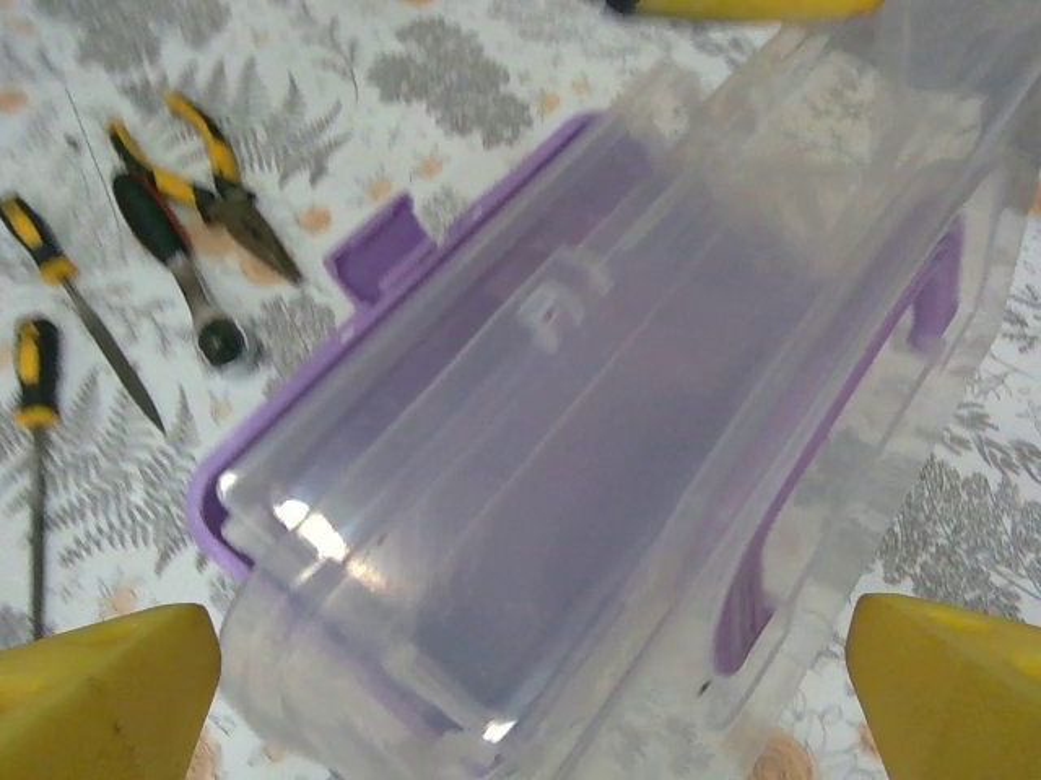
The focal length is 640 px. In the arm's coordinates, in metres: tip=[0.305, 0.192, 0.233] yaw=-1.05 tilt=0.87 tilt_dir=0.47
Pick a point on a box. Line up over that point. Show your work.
Box: pixel (368, 260)
Going straight down, the gripper lands at: (502, 667)
Gap right in the image ≈ -0.060 m
Gap up in the image ≈ 0.157 m
Image right, in the arm's axes = (cos(yaw), sin(yaw)) = (cos(-1.05), sin(-1.05)) = (0.498, -0.867)
Image up, in the arm's axes = (-sin(yaw), cos(yaw)) = (0.867, 0.498)
Move = gap right · image right + gap up · image up = -0.060 · (0.498, -0.867) + 0.157 · (0.867, 0.498) = (0.106, 0.130) m
Target = tip + move = (0.305, 0.192) + (0.106, 0.130) = (0.411, 0.322) m
Distance to move = √(0.106² + 0.130²) = 0.168 m
Already lined up (within 0.02 m)? 0.168 ≥ 0.02, so no
